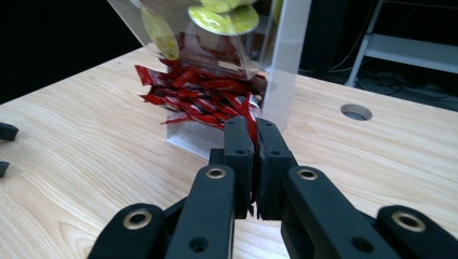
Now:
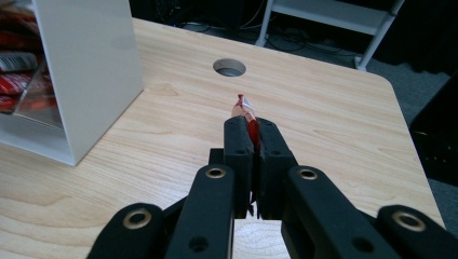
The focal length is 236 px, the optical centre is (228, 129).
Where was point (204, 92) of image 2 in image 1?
[338, 132]
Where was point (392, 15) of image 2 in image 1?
out of view
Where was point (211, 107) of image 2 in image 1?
[347, 145]
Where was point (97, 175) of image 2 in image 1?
hidden
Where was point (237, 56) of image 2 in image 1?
[361, 102]
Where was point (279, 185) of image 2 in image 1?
on the gripper
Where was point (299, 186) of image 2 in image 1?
on the gripper
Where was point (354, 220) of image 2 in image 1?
on the gripper
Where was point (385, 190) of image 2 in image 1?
out of view
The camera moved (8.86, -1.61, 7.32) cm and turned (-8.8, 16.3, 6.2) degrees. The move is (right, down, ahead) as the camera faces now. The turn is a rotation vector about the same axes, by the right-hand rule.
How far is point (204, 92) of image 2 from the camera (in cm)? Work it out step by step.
In image 1: (338, 132)
Lens distortion: small
With the camera's turn undone = (338, 132) rotated by (8.8, -16.3, -6.2) degrees = (263, 89)
Parallax in x = 263 - 204 = 59 px
Pixels from centre = 263 - 228 = 35 px
Depth = (focal length * move right - pixels from centre * move ahead) / parallax = (236 * 8.86 - 35 * 7.32) / 59 = (2090.96 - 256.2) / 59 = 1834.76 / 59 = 31.1 cm
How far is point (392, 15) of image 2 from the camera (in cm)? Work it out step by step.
In image 1: out of view, so can't triangulate
Depth by eye: about 138.4 cm
